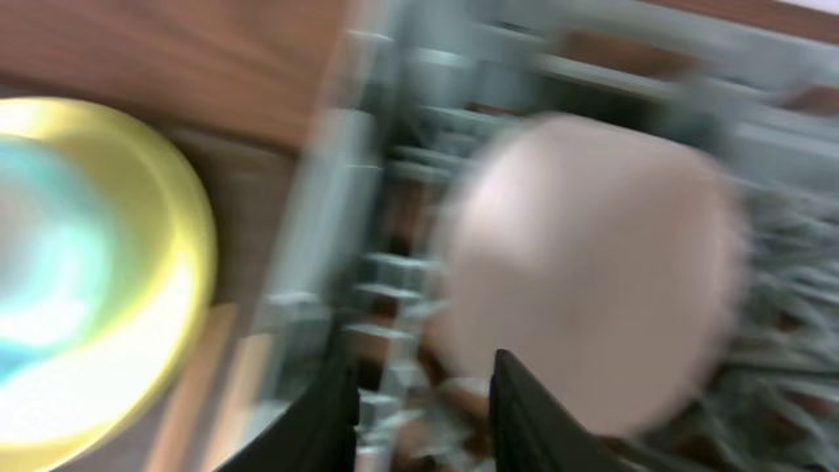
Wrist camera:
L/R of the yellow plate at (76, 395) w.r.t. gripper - Left
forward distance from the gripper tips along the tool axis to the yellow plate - 8 centimetres
